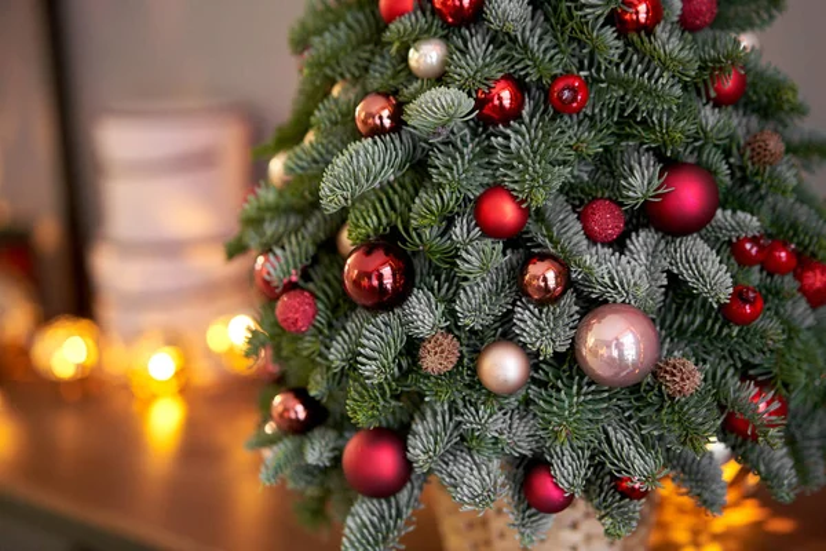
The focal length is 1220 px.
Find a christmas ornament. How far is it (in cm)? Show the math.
Position in the image: (617, 345)
Edges: (577, 335), (658, 354)
Span in pixels = √((658 − 577)² + (354 − 335)²) = 83 px
True span ≈ 5.0 cm
Depth = focal length × true span ÷ span in pixels = 1220 × 5.0 ÷ 83 = 73.5 cm
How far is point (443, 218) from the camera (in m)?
0.761
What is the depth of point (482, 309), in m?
0.746
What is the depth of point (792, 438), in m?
0.859
